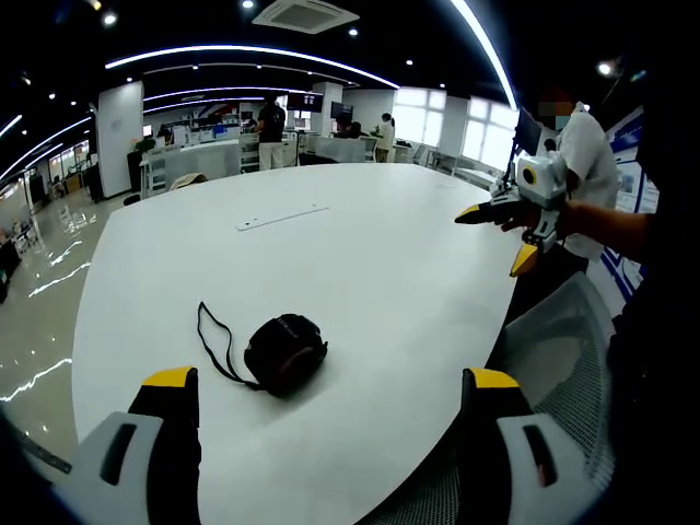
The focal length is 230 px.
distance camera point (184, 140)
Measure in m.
About 3.591 meters from the camera.

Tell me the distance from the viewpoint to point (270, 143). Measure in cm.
Its depth is about 259.4 centimeters.

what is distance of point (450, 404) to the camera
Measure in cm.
I'd estimate 22.7 centimeters.

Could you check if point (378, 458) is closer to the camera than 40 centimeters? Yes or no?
Yes.

